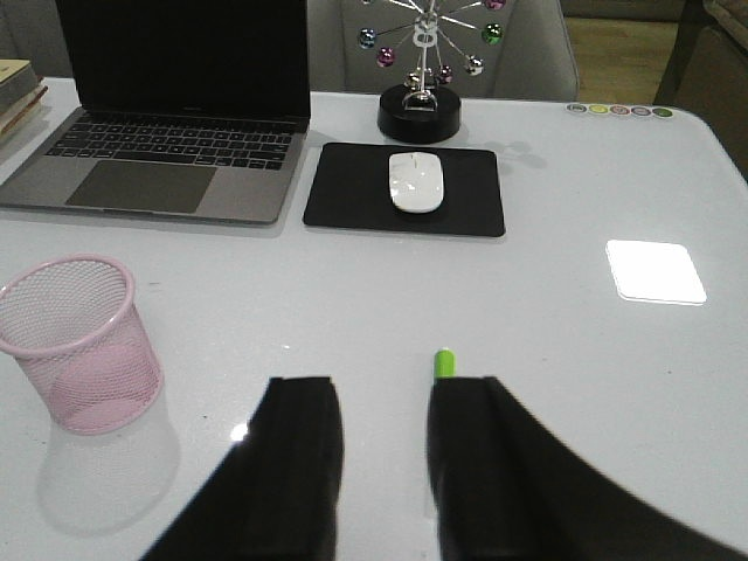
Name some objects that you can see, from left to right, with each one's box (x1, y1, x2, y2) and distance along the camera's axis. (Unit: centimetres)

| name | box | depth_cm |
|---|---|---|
| pink mesh pen holder | [0, 255, 162, 435] | 42.0 |
| gray laptop | [0, 0, 310, 223] | 74.0 |
| gray chair | [0, 0, 579, 101] | 83.4 |
| black mouse pad | [303, 143, 505, 237] | 64.4 |
| colorful ball desk ornament | [358, 0, 507, 144] | 70.7 |
| white computer mouse | [389, 152, 444, 213] | 60.7 |
| green marker | [434, 348, 455, 380] | 45.0 |
| white square sticky note | [607, 240, 707, 305] | 54.6 |

